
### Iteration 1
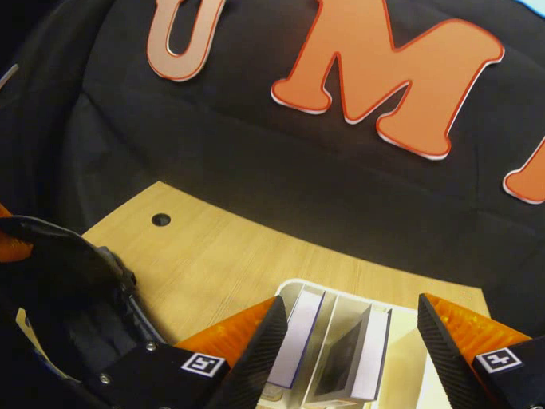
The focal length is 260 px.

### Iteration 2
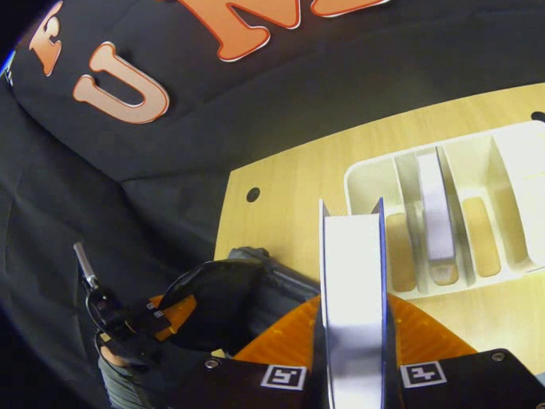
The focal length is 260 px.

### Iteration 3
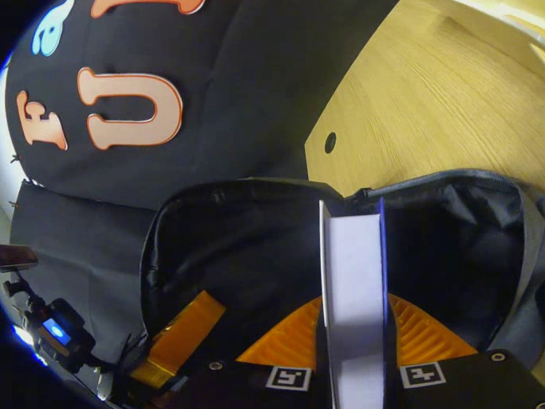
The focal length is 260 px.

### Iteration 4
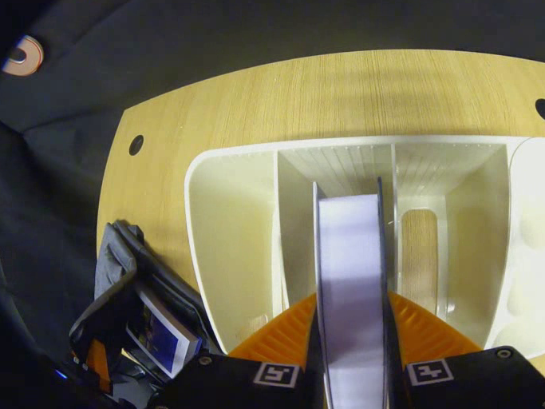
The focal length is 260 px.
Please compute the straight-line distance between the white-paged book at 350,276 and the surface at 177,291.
38.4 cm
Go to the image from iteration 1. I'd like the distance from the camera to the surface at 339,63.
39.0 cm
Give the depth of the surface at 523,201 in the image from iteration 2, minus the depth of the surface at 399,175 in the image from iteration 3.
-12.4 cm
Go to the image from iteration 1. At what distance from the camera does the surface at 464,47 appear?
27.3 cm
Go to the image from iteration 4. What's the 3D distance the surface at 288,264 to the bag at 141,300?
38.1 cm
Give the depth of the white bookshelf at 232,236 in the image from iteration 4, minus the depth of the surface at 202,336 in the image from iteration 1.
16.9 cm
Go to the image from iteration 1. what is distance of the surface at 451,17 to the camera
25.0 cm
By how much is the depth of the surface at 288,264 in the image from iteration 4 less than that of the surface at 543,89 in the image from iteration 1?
4.4 cm
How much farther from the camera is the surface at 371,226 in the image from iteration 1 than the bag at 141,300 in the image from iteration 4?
18.4 cm
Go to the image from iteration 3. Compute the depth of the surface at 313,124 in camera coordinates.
69.5 cm
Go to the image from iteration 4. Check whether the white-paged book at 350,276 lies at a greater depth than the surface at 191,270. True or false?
False
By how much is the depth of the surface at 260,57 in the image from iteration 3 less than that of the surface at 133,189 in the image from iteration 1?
27.6 cm
